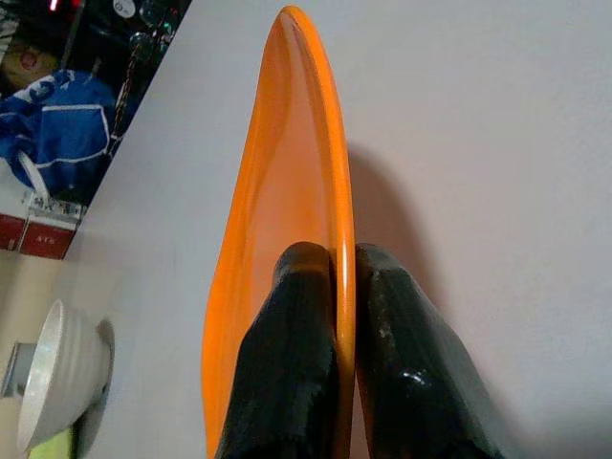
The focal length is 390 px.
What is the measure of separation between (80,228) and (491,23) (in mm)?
974

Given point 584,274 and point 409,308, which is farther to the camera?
point 584,274

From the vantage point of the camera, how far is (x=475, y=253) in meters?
0.126

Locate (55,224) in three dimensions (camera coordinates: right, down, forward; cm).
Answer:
(-64.2, -0.4, 99.0)

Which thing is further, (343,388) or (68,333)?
(68,333)

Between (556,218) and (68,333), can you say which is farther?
(68,333)

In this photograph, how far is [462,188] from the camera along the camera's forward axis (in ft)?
0.451

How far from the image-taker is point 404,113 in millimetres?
171

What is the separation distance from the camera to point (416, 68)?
0.174 m

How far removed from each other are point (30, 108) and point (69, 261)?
362 millimetres

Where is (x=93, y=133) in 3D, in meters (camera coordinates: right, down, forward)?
(-0.499, -0.217, 0.905)

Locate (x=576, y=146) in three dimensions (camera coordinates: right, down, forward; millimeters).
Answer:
(79, -23, 112)

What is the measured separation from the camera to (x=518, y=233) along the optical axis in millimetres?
118

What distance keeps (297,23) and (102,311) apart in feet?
1.683

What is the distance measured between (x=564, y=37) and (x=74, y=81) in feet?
3.453

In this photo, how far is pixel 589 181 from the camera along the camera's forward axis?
4.21 inches

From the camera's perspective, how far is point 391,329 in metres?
0.064

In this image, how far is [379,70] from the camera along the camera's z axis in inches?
7.63

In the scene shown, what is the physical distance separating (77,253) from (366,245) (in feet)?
3.006

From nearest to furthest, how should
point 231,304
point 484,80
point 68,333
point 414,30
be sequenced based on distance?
point 484,80
point 414,30
point 231,304
point 68,333

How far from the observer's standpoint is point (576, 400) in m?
0.095

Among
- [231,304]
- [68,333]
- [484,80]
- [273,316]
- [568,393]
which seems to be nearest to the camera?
[273,316]

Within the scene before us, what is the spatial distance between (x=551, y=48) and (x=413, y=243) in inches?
3.11
